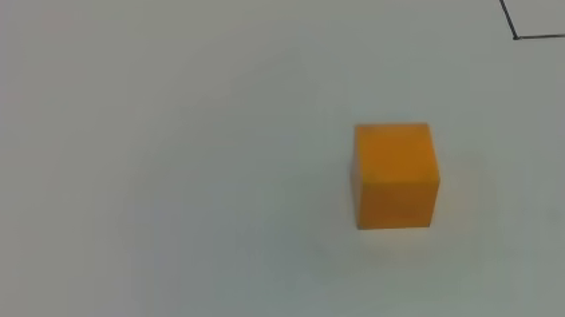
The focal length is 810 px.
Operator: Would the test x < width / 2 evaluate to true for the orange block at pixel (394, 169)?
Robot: no
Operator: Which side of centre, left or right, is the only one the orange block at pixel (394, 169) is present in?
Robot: right
